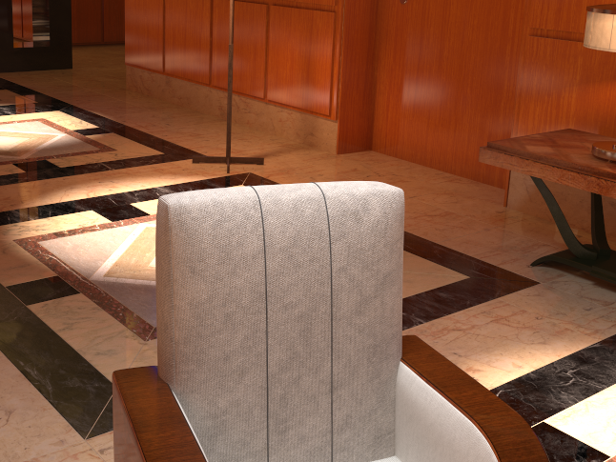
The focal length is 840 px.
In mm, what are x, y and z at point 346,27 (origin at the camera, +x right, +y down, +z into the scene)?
(278, -1461, 5974)

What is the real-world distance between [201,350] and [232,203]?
12.0 inches

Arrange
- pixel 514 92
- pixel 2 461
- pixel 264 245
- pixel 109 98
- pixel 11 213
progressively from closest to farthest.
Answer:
pixel 264 245 < pixel 2 461 < pixel 11 213 < pixel 514 92 < pixel 109 98

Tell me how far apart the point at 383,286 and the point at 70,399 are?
1.40m

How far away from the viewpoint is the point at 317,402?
1.85 m

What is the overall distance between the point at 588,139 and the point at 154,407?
317 centimetres

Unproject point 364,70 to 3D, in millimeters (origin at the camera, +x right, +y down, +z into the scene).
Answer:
(421, -1193, 6204)

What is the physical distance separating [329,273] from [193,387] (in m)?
0.37

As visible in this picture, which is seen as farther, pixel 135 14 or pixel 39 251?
pixel 135 14

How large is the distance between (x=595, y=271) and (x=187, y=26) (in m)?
4.70

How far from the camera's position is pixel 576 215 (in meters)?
4.81

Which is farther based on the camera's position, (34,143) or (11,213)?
(34,143)

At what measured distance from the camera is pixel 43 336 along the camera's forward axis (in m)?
3.22

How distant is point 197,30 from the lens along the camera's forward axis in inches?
288

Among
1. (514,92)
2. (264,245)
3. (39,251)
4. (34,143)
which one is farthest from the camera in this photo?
(34,143)

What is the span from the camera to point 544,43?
4695 mm

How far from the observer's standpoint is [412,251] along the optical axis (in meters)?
4.35

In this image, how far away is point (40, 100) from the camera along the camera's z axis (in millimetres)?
7792

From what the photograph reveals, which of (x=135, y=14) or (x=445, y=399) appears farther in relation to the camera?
(x=135, y=14)

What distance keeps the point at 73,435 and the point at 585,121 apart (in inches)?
127

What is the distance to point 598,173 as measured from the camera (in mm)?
3648

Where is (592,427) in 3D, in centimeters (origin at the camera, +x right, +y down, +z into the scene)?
(92, 63, 284)

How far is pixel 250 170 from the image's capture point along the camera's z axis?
5.70m
